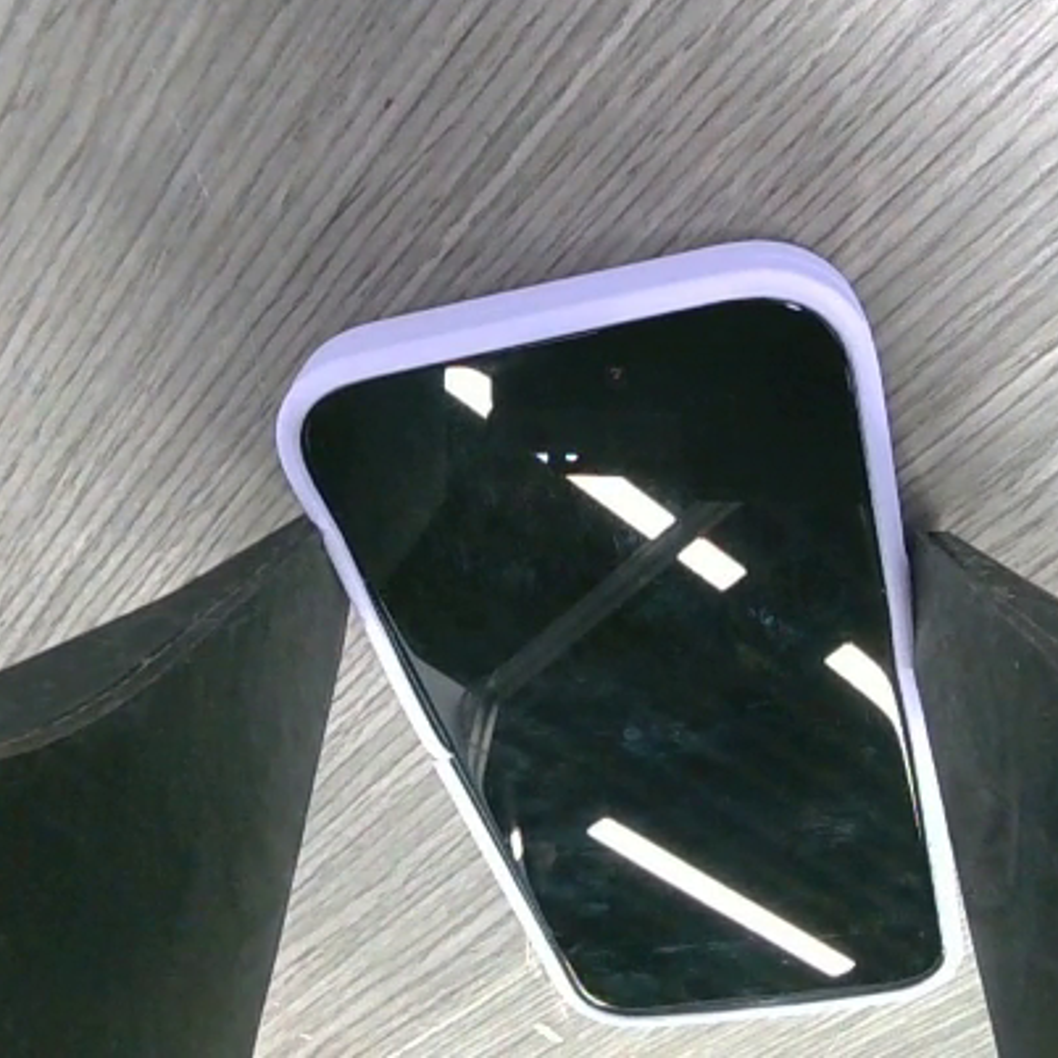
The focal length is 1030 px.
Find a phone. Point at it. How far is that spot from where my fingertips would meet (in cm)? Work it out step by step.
Where the fingertips would meet: at (624, 549), depth: about 14.9 cm
Phone: at (601, 498), depth: about 13.3 cm
Forward = object depth - fingertip depth = 13.3 - 14.9 = -1.6 cm
Right of the fingertips: about -0.3 cm
Down from the fingertips: about -0.8 cm
Distance = sqrt(forward^2 + right^2 + down^2) = sqrt((-1.6)^2 + (-0.3)^2 + (-0.8)^2) = 1.8 cm
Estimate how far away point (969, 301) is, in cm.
13.0
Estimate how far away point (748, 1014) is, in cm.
19.6
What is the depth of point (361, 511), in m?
0.136
